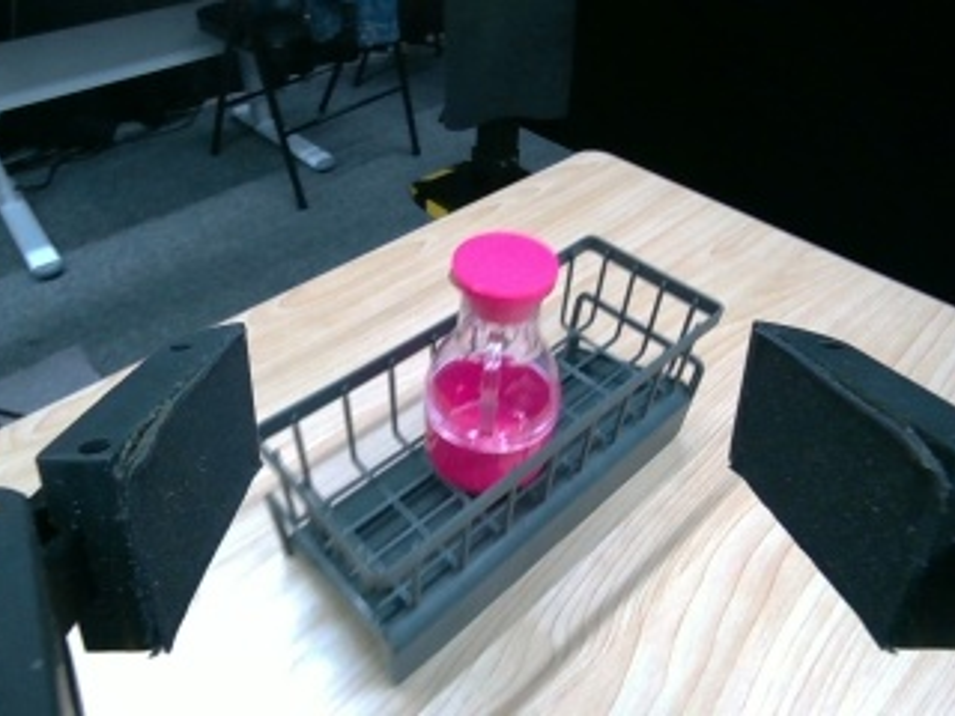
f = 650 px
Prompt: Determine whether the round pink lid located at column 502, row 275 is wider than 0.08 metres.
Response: Nope.

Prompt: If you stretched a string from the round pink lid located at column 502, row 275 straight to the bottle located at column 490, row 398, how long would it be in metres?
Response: Straight line: 0.056 metres.

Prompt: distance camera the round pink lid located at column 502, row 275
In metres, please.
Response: Roughly 0.252 metres from the viewpoint.

